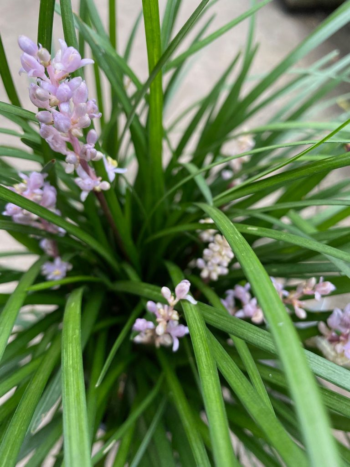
Question: what length is the clustered floret at (65, 111)
Roughly is fine.
Answer: A ruler laid along the clustered floret at (65, 111) would read about 2in.

Question: Report the point-to-point distance between the clustered floret at (65, 111) and the lavender flower spike at (164, 319). Roughly is fine.
Answer: The straight-line distance between the clustered floret at (65, 111) and the lavender flower spike at (164, 319) is 3in.

